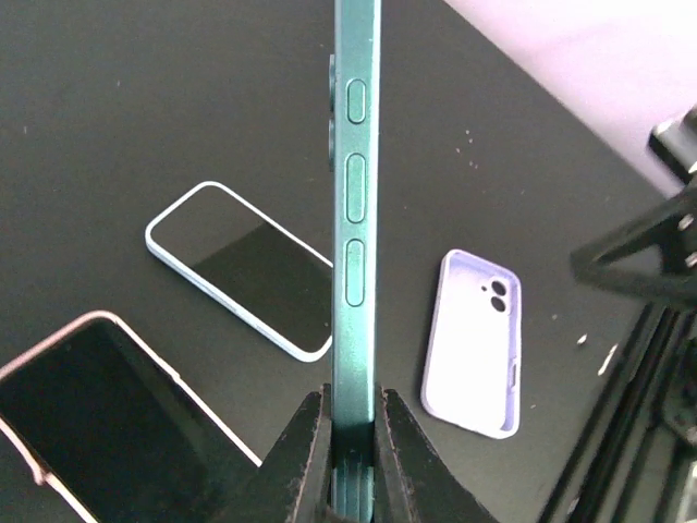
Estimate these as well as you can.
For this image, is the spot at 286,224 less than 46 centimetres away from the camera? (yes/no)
yes
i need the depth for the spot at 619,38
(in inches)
around 23.2 inches
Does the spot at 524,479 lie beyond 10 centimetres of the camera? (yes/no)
yes
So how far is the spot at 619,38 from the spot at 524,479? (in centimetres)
around 60.2 centimetres
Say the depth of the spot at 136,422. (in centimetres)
around 23.4 centimetres
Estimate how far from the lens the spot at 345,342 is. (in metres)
around 0.079 metres
